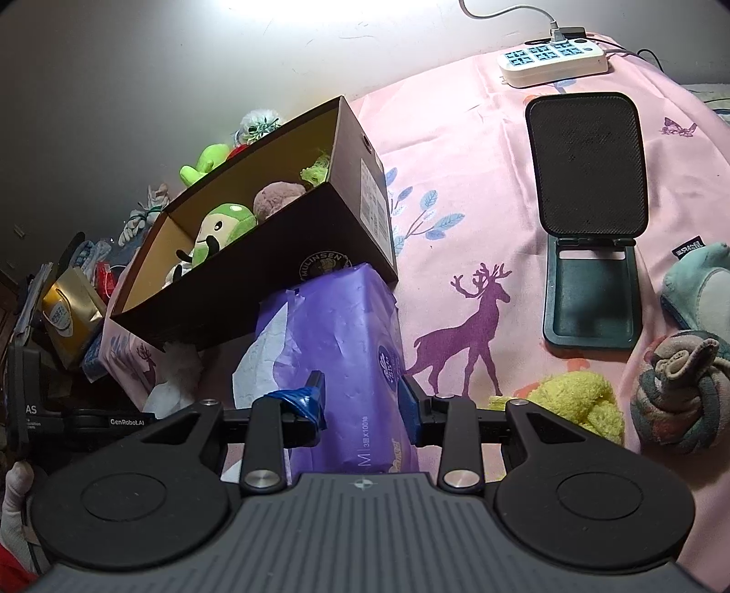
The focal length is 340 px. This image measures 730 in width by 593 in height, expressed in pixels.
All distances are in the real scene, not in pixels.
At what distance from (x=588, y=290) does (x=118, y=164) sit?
1122 mm

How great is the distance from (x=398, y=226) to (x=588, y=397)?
24.7 centimetres

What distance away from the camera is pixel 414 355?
0.25m

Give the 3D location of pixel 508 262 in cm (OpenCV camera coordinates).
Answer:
(11.0, -2.6, 24.3)

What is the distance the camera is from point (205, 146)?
730 millimetres

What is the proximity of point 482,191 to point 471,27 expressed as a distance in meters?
0.44

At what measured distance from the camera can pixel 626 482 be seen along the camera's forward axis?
44 mm

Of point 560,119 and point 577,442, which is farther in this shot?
point 560,119

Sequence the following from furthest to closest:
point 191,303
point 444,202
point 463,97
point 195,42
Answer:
point 195,42 → point 463,97 → point 444,202 → point 191,303

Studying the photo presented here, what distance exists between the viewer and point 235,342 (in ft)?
1.16

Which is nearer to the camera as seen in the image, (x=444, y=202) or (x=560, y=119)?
(x=560, y=119)

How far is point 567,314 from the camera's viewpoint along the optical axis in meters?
0.20

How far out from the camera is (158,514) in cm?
4.0

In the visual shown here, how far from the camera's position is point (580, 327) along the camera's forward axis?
0.19 meters

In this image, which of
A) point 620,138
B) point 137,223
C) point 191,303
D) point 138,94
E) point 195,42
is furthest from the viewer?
point 137,223

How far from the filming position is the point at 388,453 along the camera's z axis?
158 mm

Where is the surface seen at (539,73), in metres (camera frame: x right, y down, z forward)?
(0.246, -0.315, 0.356)

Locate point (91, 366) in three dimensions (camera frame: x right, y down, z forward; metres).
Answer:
(-0.728, 0.184, 0.677)

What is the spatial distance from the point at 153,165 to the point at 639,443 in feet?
3.56

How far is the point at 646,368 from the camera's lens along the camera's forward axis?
0.433ft

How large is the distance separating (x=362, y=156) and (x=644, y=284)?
27.9 cm

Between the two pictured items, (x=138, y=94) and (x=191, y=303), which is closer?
(x=191, y=303)

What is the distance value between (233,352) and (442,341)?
228mm
